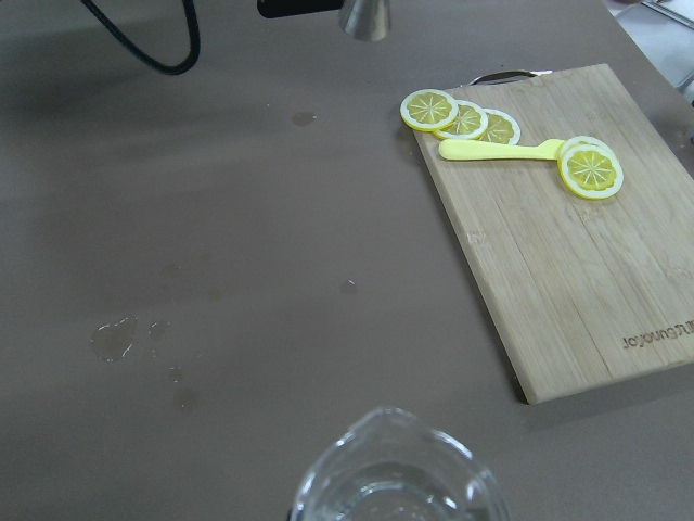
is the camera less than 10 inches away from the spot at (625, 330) No
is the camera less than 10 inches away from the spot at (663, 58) No
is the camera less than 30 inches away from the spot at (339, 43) Yes
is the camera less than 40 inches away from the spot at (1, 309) Yes
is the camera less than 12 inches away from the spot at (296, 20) No
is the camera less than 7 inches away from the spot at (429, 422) No
